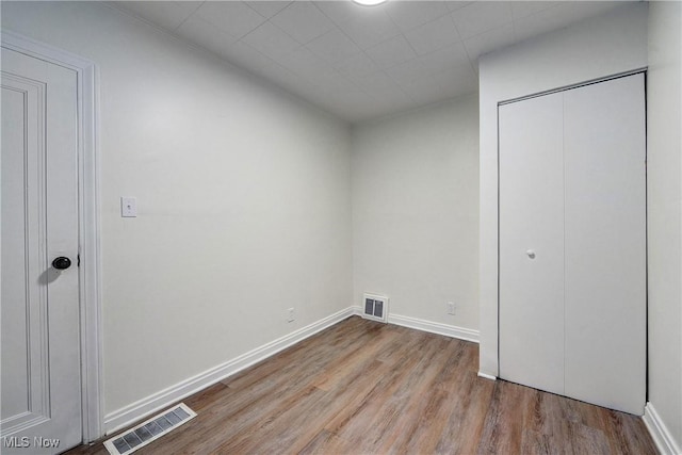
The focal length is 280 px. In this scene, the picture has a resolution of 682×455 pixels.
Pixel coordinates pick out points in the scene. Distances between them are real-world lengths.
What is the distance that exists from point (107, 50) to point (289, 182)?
1.52m

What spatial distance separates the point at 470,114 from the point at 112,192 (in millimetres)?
3018

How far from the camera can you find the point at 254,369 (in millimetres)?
2297

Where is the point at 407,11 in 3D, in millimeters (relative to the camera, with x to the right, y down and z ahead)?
(403, -1310, 1705)

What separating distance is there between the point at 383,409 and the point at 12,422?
1.89m

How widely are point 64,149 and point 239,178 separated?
1029 mm

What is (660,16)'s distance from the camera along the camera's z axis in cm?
148

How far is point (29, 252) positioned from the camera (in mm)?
1372

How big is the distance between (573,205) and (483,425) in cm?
149

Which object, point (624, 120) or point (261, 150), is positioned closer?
point (624, 120)

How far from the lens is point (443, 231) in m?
3.00

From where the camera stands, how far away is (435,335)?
2.98 metres

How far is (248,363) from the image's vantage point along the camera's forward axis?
233 cm

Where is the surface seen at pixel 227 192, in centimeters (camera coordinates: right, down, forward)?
(-89, -28, 221)

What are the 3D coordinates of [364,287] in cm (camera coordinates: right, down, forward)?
(30, 76, 358)

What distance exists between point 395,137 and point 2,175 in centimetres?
309

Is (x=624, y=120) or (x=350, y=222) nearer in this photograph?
(x=624, y=120)

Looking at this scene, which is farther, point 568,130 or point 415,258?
point 415,258

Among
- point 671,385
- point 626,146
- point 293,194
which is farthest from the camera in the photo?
point 293,194

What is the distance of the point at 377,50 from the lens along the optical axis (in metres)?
2.10

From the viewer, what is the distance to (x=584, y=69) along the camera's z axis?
5.93 feet

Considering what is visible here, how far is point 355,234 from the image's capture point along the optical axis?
365 cm

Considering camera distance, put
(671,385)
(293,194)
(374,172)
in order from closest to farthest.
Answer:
(671,385)
(293,194)
(374,172)
